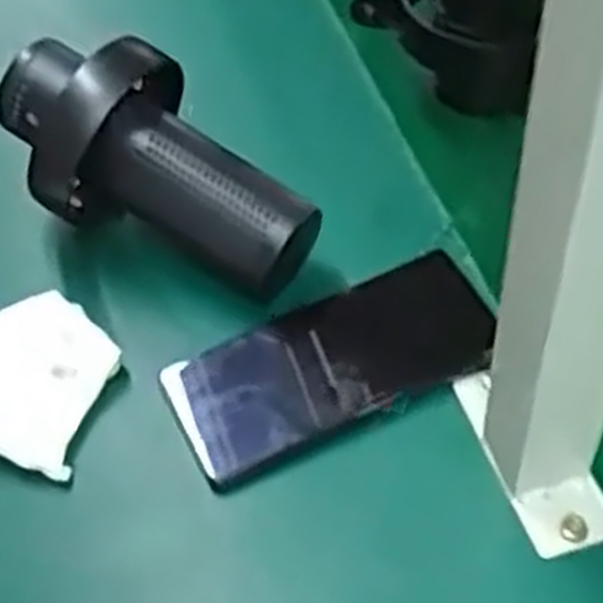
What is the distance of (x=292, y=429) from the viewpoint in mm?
514

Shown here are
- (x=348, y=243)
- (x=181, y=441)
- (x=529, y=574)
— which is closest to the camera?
(x=529, y=574)

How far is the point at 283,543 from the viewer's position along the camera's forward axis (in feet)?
1.615

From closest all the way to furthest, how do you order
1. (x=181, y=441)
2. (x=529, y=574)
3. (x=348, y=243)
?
(x=529, y=574) → (x=181, y=441) → (x=348, y=243)

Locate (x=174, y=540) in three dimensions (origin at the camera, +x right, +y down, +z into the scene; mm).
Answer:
(-58, 110, 494)

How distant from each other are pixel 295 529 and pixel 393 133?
244 mm

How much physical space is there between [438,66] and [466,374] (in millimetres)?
186

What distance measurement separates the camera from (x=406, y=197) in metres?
0.595

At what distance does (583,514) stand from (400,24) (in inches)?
11.36

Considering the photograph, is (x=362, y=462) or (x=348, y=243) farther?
(x=348, y=243)

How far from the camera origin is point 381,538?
486mm

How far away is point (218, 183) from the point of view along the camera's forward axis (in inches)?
21.04

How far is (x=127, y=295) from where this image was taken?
571 mm

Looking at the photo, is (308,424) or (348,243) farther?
(348,243)

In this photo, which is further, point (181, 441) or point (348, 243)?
point (348, 243)

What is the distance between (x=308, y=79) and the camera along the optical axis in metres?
0.663

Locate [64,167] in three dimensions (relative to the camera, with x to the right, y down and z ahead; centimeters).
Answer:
(-11.8, -6.7, 55.0)

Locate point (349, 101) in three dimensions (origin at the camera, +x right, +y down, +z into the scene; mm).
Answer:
(29, -117, 646)

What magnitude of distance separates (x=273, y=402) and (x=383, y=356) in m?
0.058

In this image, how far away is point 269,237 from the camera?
1.736 ft

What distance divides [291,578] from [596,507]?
14.1 centimetres

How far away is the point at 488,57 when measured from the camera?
1.921 feet

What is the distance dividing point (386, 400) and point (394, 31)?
8.57 inches
